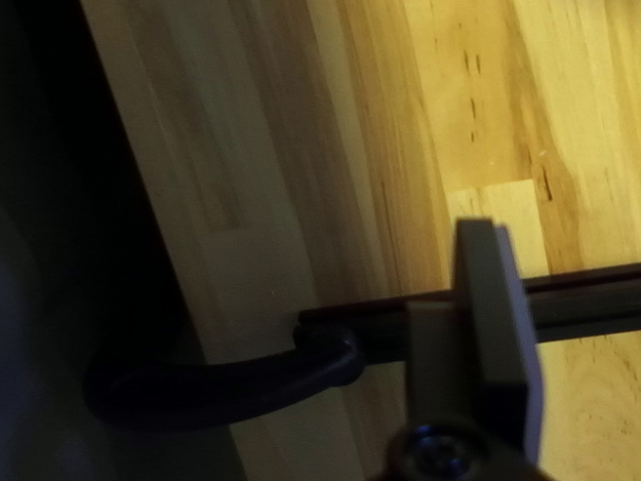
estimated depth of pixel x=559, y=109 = 38.9 cm
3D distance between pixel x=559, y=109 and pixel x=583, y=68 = 1.8 cm
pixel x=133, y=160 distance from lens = 46.0 cm
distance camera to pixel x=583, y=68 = 38.0 cm
